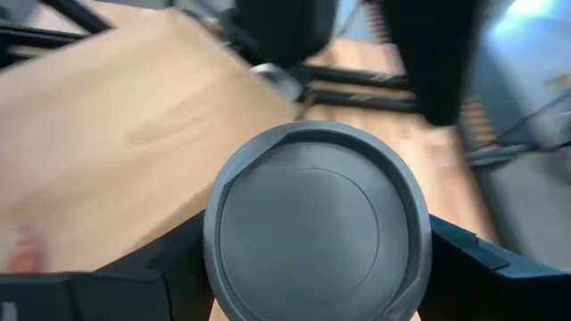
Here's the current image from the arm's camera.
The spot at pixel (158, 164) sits 9 inches from the camera.
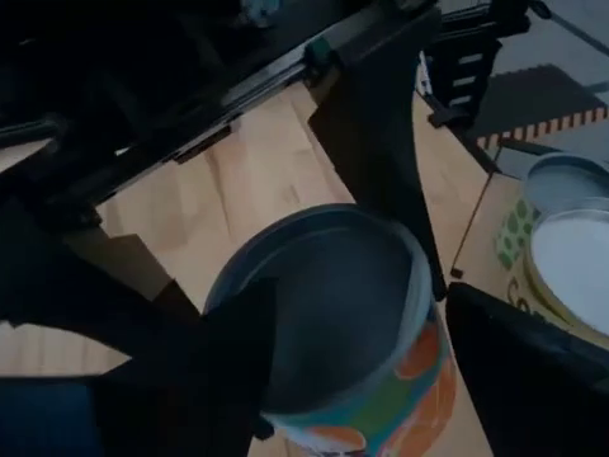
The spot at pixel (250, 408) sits 3 inches from the camera.
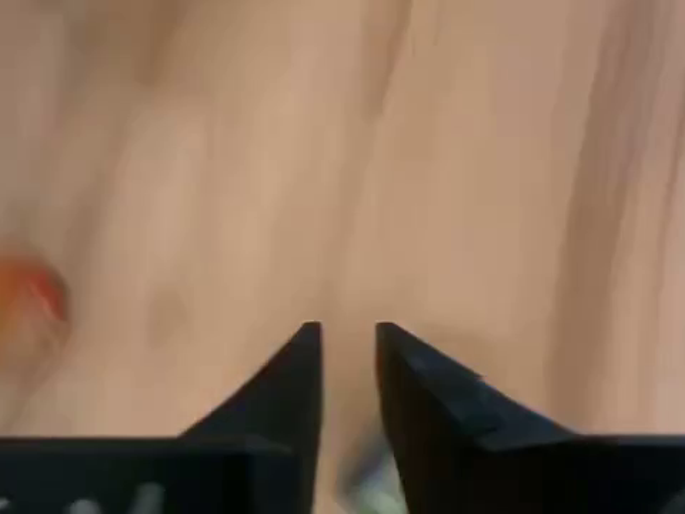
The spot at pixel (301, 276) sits 9 inches from the camera.
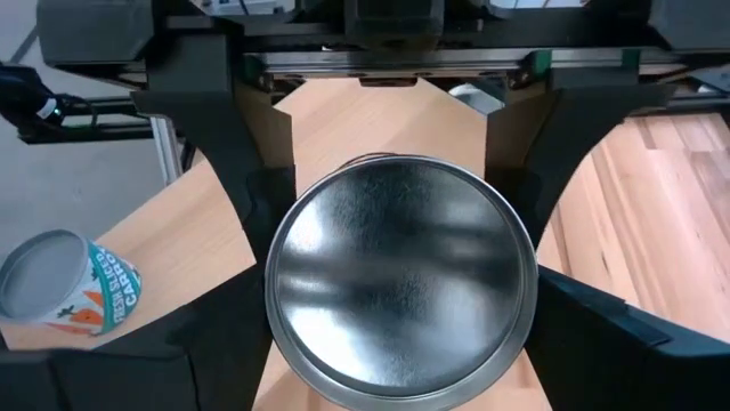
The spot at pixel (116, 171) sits 60 inches from the camera.
